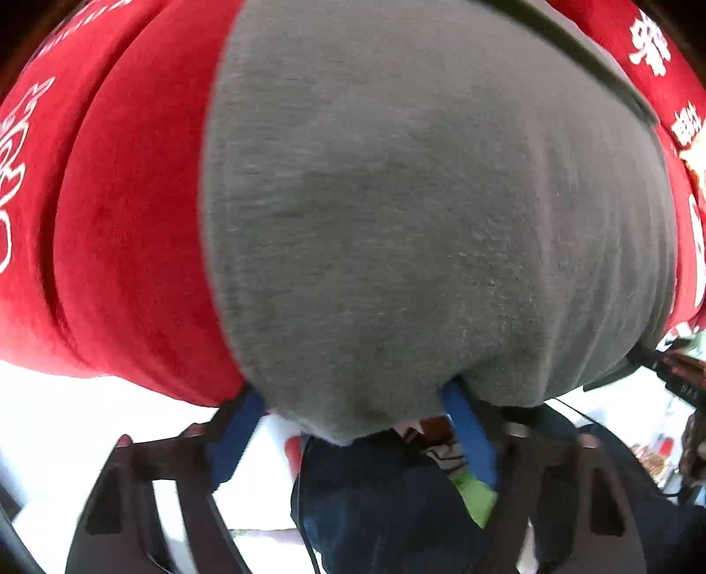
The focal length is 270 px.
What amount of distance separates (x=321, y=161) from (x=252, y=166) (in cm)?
2.2

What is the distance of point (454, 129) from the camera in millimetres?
75

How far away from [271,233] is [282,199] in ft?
0.04

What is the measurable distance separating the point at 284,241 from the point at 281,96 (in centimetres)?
5.0

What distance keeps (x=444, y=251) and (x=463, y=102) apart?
0.06 meters

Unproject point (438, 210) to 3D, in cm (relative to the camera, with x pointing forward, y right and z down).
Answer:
(8.6, 2.9, -3.1)

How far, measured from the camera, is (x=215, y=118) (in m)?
0.07

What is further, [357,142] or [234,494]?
[234,494]

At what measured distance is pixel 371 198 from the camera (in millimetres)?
82

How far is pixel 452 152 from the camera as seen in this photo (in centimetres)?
7.8

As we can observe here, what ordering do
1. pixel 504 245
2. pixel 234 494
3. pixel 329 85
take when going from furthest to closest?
pixel 234 494 > pixel 504 245 > pixel 329 85

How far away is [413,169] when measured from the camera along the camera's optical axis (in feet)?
0.26

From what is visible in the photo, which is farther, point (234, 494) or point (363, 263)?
point (234, 494)

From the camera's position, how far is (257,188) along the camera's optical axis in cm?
7.7

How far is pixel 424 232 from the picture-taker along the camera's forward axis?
0.09 metres

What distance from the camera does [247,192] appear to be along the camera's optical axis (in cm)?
7.7

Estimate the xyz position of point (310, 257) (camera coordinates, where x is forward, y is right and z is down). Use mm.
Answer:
(88, -15, -14)

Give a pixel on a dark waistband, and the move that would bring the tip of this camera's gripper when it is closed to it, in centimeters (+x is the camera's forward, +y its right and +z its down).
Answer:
[397,199], offset (-4.7, 1.4, -6.8)
